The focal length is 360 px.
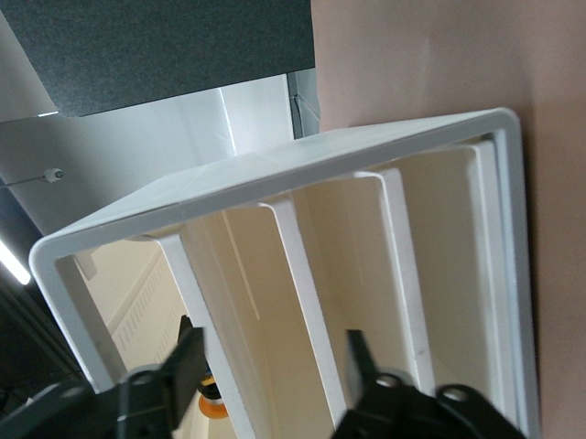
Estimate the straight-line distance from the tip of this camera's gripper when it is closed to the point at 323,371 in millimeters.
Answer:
85

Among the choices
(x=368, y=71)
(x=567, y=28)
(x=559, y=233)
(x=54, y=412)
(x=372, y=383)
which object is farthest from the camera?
(x=368, y=71)

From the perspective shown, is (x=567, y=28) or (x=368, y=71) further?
(x=368, y=71)

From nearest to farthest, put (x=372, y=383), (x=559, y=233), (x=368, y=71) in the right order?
(x=372, y=383), (x=559, y=233), (x=368, y=71)

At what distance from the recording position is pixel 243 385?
0.819 feet

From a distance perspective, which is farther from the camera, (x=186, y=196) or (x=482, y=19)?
(x=482, y=19)

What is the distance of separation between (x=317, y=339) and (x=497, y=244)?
143mm

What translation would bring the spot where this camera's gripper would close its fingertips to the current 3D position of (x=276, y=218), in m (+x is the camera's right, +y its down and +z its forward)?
(-0.001, -0.065, 0.043)

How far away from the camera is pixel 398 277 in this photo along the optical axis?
9.34 inches

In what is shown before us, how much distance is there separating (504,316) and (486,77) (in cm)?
17.5

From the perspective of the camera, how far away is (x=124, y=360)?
239mm

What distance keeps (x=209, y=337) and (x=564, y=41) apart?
0.843ft

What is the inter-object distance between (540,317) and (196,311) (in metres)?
0.238

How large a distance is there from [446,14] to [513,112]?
10.5 cm

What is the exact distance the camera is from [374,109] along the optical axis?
0.434 metres

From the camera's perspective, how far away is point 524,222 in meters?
0.238

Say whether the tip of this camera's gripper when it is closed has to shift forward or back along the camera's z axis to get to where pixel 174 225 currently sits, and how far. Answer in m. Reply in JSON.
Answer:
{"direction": "forward", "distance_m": 0.042}

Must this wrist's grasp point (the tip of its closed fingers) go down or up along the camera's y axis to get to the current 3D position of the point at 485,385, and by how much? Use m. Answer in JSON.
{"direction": "down", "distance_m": 0.078}

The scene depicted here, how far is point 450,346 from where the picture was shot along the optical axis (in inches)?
13.88

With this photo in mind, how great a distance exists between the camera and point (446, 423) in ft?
0.332

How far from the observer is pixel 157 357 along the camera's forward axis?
0.299 metres

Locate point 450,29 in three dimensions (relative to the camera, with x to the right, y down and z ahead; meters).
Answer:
(0.117, -0.146, 0.265)

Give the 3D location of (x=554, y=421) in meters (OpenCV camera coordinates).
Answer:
(0.195, 0.149, 0.266)

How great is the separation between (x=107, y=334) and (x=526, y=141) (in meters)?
0.287

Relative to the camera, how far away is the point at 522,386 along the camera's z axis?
27.3 centimetres

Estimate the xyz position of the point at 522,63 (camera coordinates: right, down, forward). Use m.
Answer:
(0.138, -0.097, 0.214)

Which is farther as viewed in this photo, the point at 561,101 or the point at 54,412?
the point at 561,101
